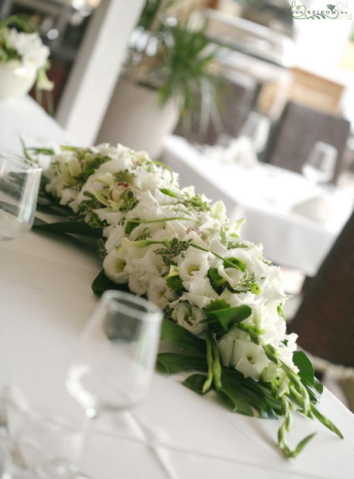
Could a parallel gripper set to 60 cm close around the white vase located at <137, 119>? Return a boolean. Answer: True
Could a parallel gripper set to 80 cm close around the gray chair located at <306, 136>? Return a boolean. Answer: True
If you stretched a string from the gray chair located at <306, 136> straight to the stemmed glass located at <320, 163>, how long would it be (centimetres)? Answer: 97.4
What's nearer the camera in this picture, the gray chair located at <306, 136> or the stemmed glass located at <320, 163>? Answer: stemmed glass
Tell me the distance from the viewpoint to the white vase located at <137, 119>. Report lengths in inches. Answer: 178.5
